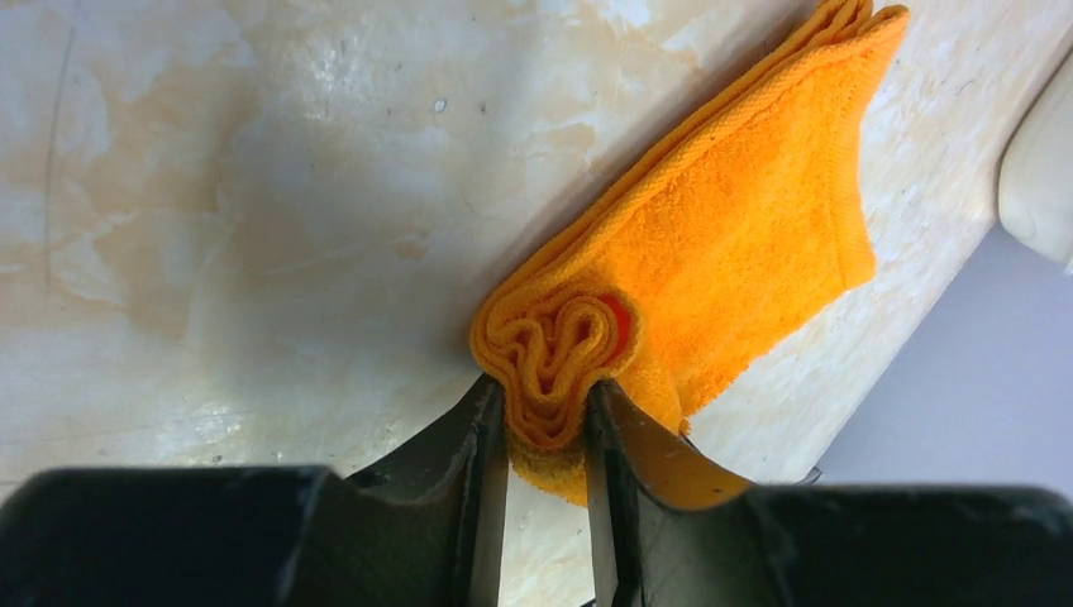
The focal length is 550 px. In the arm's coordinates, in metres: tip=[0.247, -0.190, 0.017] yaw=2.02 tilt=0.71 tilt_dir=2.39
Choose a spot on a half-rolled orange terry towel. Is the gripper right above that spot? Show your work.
Half-rolled orange terry towel: at (716, 247)
Where the gripper would land: (523, 355)
Error right in the image ≈ 0.062 m
Error up in the image ≈ 0.020 m
Image right, in the arm's axes = (cos(yaw), sin(yaw)) = (cos(2.02), sin(2.02)) = (-0.434, 0.901)
Image up, in the arm's axes = (-sin(yaw), cos(yaw)) = (-0.901, -0.434)
Move = error right · image right + error up · image up = 0.062 · (-0.434, 0.901) + 0.020 · (-0.901, -0.434) = (-0.045, 0.047) m
Target = tip + move = (0.247, -0.190) + (-0.045, 0.047) = (0.202, -0.143) m
Distance to move = √((-0.045)² + 0.047²) = 0.065 m
Lined up (within 0.02 m)? 0.065 ≥ 0.02, so no
